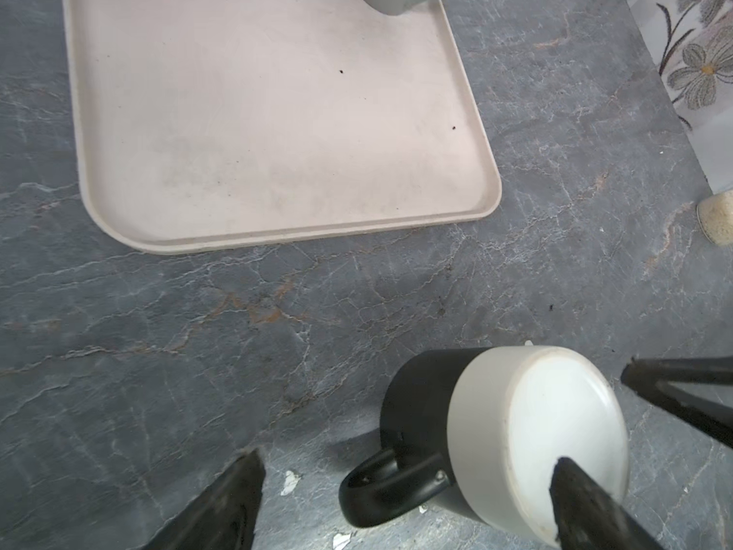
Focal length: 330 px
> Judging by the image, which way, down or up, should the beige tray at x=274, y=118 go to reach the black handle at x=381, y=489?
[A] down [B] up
A
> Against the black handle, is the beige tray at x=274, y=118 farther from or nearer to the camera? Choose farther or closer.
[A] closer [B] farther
B
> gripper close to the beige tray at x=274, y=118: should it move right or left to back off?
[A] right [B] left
A
